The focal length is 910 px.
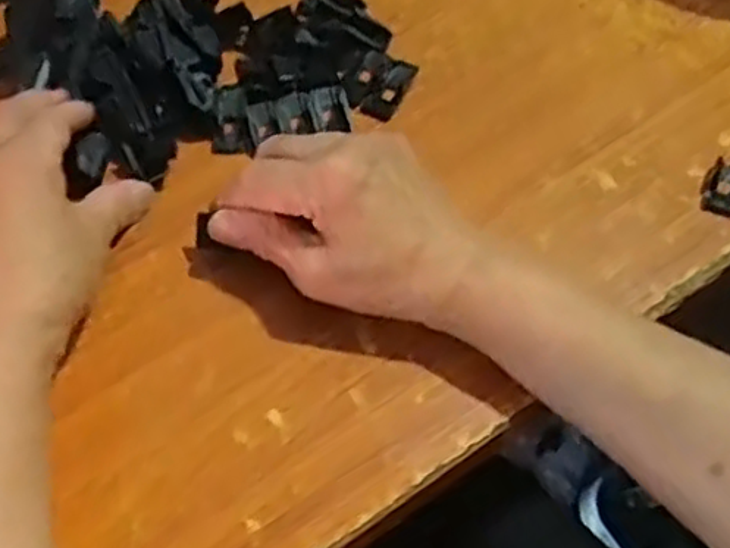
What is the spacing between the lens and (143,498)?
1.277 feet

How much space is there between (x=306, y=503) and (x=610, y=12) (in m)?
0.344

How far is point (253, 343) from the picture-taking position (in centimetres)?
43.0

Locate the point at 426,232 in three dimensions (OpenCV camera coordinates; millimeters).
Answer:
(26, -18, 399)

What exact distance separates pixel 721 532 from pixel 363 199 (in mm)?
194

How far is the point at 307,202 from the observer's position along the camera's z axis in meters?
0.397

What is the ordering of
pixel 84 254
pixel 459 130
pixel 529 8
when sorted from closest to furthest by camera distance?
pixel 84 254, pixel 459 130, pixel 529 8

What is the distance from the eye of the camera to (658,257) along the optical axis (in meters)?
0.461

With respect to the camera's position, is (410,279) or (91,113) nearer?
(410,279)

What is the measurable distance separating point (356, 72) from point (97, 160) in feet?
0.512

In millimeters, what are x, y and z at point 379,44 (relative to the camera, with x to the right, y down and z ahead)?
(8, -133, 529)

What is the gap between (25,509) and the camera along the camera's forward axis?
12.84 inches

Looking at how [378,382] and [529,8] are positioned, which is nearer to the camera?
[378,382]

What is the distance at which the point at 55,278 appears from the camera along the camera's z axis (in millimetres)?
379

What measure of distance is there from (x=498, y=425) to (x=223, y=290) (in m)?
0.145

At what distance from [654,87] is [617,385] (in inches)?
8.06

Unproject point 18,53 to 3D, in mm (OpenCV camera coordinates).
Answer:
(-194, -123, 492)

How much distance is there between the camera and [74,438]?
40.0cm

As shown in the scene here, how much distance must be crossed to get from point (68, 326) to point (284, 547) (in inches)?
5.10

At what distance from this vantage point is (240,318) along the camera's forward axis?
0.436 m

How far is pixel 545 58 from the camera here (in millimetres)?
533

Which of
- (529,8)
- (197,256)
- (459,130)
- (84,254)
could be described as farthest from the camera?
(529,8)

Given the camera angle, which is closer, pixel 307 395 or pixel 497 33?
pixel 307 395
